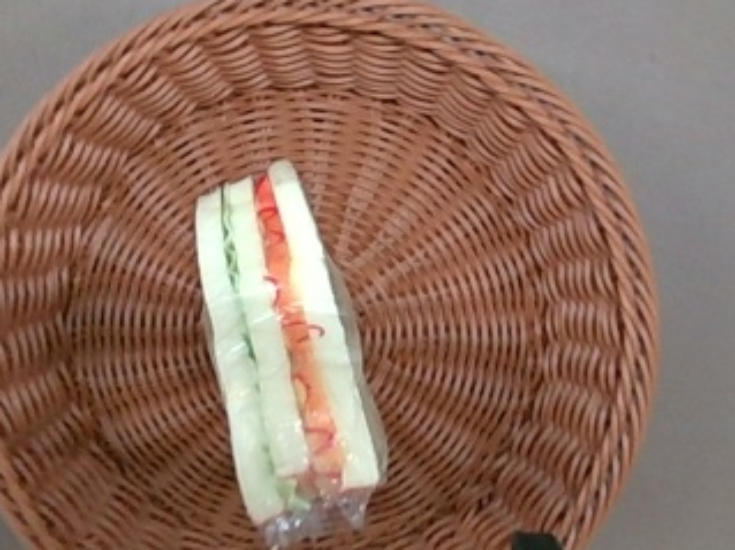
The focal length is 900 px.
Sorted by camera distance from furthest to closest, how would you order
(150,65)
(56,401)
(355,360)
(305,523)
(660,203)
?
(660,203), (56,401), (150,65), (355,360), (305,523)

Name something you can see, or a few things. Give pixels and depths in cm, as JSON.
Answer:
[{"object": "basket", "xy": [544, 238], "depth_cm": 40.1}, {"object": "sandwich", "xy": [286, 353], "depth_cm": 32.2}]

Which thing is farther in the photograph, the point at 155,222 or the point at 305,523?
the point at 155,222

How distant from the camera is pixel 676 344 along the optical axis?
434 mm

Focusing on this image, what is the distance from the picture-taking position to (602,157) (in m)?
0.362

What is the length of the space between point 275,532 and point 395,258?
0.486 ft

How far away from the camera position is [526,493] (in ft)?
1.320

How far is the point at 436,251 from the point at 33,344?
0.184 m

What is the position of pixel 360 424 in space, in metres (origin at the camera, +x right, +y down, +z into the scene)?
(-0.003, 0.051, 0.309)

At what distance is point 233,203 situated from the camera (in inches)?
14.70

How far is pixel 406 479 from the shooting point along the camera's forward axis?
0.419m

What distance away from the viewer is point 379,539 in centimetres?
42.4

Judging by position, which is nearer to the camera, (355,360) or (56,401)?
(355,360)

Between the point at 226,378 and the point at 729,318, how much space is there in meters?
0.250

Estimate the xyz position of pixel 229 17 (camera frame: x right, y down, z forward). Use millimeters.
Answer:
(-55, -101, 347)

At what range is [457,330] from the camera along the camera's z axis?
41.0cm

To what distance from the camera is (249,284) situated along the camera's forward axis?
1.127ft

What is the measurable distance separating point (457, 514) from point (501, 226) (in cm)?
13.5
